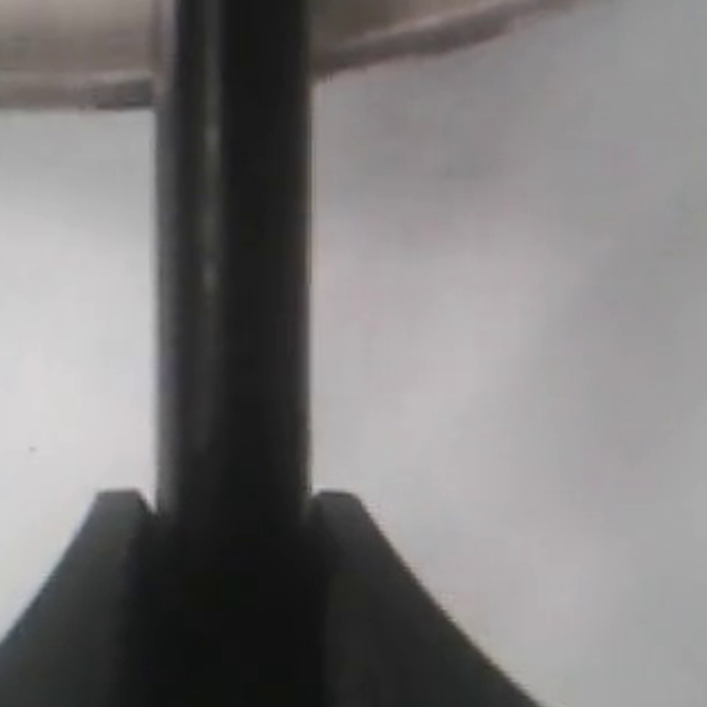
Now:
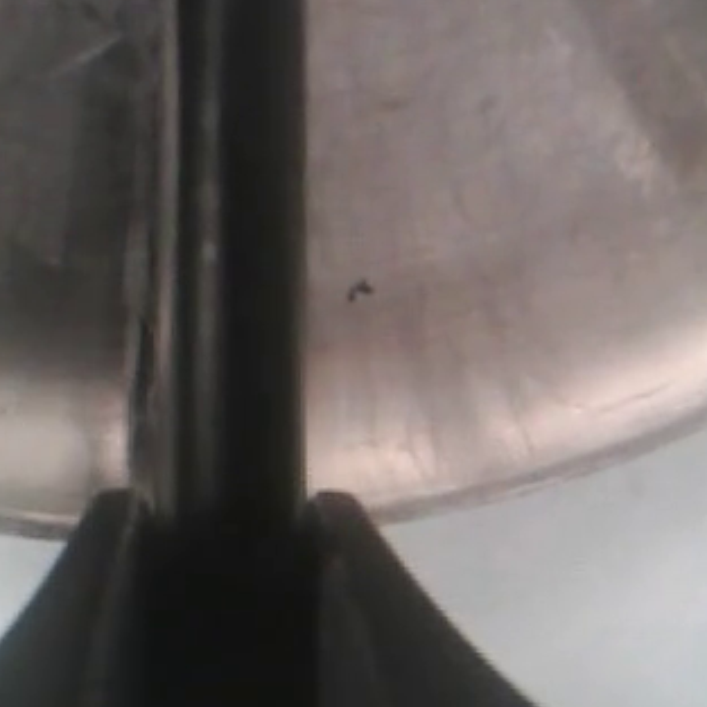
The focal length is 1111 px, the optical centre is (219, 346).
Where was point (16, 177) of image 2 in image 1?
out of view
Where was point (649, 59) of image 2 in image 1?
out of view
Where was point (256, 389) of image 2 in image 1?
moved
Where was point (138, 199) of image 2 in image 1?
out of view
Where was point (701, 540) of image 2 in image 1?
out of view
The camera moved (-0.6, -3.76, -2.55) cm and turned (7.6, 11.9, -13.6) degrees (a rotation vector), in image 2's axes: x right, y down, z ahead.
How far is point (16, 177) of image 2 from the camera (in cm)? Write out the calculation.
In image 1: out of view, so can't triangulate
Depth ≈ 12.5 cm
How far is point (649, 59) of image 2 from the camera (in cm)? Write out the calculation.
In image 1: out of view, so can't triangulate
Depth ≈ 13.1 cm
